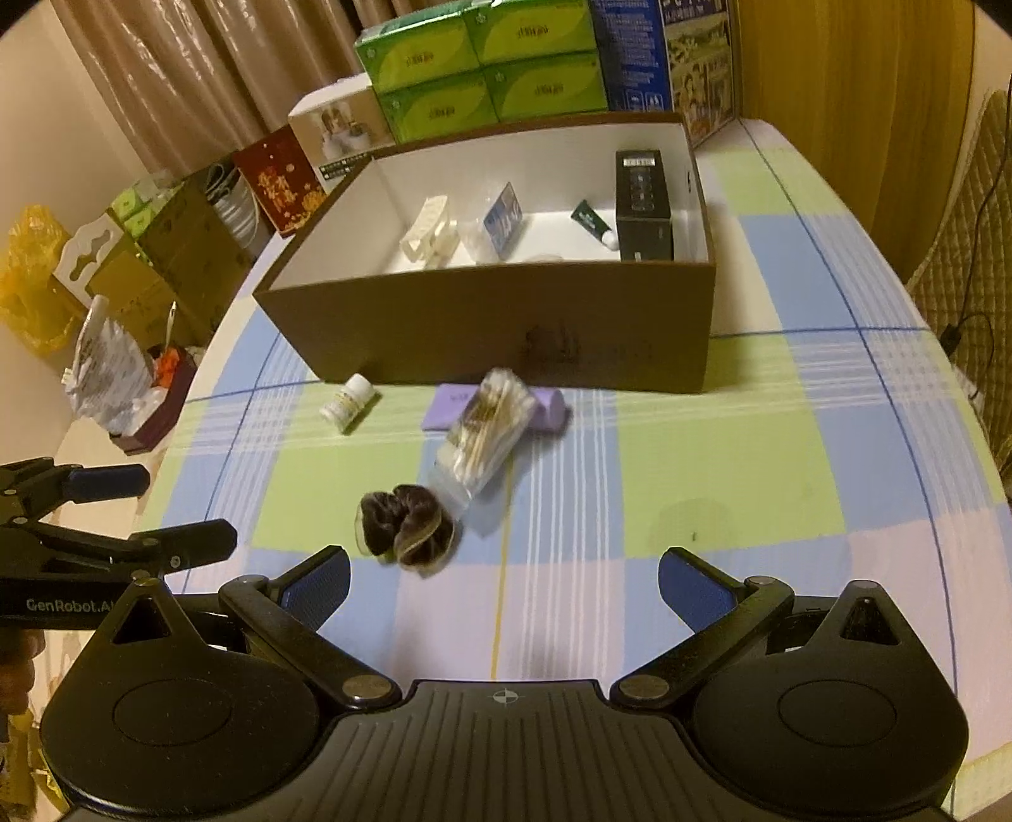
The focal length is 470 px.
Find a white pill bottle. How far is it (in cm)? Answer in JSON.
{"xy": [348, 399], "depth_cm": 37.8}
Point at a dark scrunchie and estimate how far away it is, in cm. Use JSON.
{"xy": [405, 521], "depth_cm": 28.6}
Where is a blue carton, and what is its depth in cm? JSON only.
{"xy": [632, 57], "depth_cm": 39.3}
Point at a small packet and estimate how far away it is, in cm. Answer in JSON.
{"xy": [502, 218], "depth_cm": 44.3}
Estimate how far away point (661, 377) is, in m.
0.317
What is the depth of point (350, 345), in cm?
36.6
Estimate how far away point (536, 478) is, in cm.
32.1
